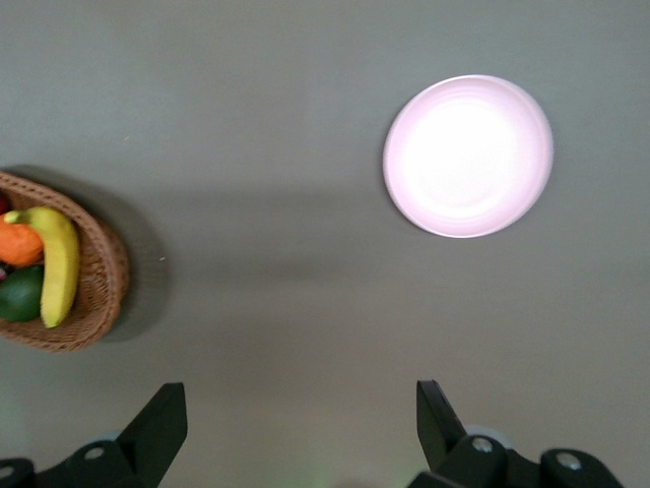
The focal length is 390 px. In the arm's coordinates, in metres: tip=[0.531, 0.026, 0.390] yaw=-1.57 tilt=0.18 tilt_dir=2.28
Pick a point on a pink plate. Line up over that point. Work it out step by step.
Pink plate: pixel (468, 151)
Spot straight below the gripper: (356, 222)
Error right in the image: about 0.141 m
Error up in the image: about 0.094 m
Image right, in the arm's axes = (cos(yaw), sin(yaw)) = (cos(-1.57), sin(-1.57)) = (0.001, -1.000)
Image up, in the arm's axes = (-sin(yaw), cos(yaw)) = (1.000, 0.001)
Move = error right * image right + error up * image up = 0.141 * (0.001, -1.000) + 0.094 * (1.000, 0.001) = (0.094, -0.141) m
New position = tip + move = (0.531, 0.026) + (0.094, -0.141) = (0.625, -0.115) m
Length of the move = sqrt(0.094^2 + (-0.141)^2) = 0.169 m
Lined up to begin with (within 0.02 m)? 0.169 >= 0.02, so no
